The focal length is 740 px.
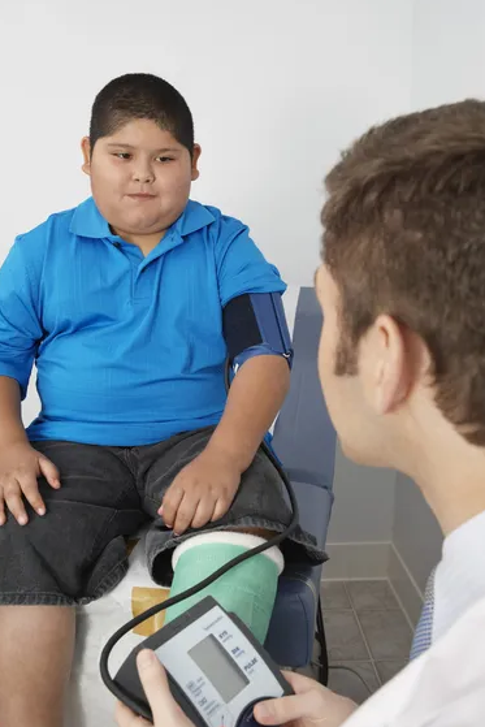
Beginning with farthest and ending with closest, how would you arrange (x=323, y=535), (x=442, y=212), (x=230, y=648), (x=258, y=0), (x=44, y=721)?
(x=258, y=0) → (x=323, y=535) → (x=44, y=721) → (x=230, y=648) → (x=442, y=212)

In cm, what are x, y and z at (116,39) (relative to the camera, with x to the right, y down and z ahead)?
(-27, -70, 160)

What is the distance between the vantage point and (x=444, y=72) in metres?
1.47

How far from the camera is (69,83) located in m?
1.62

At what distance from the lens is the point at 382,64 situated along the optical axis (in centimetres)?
166

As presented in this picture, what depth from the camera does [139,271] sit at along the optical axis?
1.12 m

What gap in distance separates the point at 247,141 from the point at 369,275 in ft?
3.97

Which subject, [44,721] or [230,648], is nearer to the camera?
[230,648]

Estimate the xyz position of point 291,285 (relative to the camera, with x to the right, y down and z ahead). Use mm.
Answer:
(118, -187, 1765)

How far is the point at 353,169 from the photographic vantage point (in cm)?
57

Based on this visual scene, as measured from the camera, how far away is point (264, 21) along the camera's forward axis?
1.62m

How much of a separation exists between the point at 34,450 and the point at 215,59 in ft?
3.35

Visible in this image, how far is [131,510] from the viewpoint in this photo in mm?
1020

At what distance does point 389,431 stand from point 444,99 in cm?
108

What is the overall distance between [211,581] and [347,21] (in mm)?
1327

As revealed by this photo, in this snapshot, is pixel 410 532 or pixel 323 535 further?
pixel 410 532

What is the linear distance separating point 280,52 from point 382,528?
3.97 feet

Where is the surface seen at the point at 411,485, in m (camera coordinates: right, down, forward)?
(0.41, 0.30, 1.77)

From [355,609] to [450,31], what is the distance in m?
1.35

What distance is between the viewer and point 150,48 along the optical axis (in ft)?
5.28

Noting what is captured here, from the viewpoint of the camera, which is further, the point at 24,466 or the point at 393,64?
the point at 393,64

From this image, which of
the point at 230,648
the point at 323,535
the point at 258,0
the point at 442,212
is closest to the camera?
the point at 442,212

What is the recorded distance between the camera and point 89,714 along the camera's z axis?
93 centimetres
